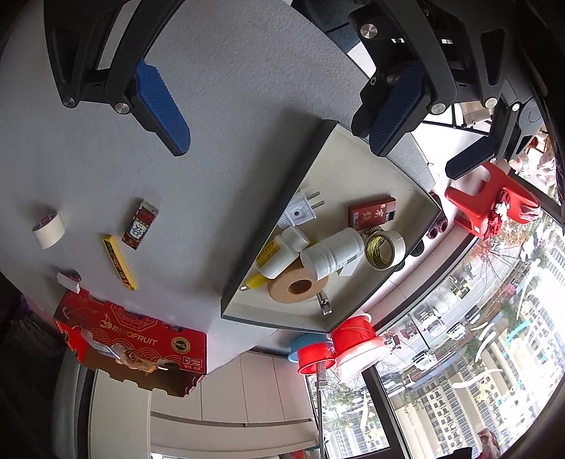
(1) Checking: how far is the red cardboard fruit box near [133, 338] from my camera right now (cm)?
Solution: 26.0 cm.
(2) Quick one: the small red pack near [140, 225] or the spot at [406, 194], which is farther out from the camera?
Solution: The spot at [406, 194].
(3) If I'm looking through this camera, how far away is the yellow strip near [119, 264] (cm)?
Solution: 23.9 cm.
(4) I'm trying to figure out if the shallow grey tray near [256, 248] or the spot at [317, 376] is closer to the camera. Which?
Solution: The shallow grey tray near [256, 248].
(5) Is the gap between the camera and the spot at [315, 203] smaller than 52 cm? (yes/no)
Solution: Yes.
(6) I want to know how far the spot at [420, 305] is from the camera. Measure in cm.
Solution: 123.5 cm.
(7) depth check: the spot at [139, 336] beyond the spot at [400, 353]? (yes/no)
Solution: No.
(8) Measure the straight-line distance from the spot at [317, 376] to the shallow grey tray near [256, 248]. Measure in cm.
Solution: 147.2 cm.
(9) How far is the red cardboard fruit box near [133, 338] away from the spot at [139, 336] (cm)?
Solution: 1.2 cm.
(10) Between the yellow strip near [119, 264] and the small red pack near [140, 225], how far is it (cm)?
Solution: 8.7 cm.
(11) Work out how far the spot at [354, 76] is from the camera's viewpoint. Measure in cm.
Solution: 18.3 cm.
